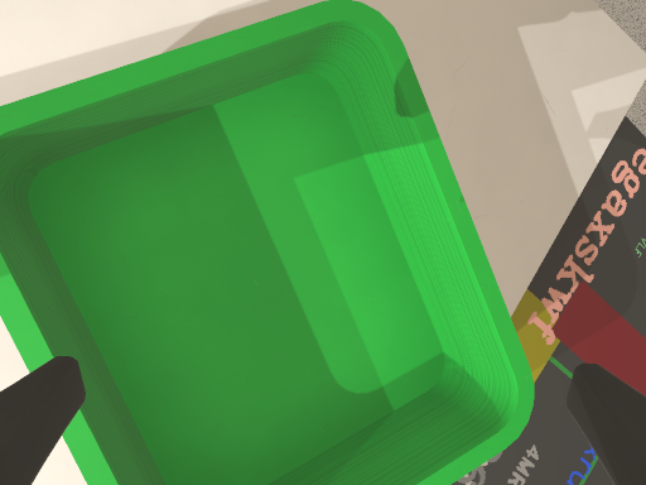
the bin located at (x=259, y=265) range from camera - 9 inches.
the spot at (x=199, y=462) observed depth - 9 inches.
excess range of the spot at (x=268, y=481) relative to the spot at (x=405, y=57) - 2 inches.
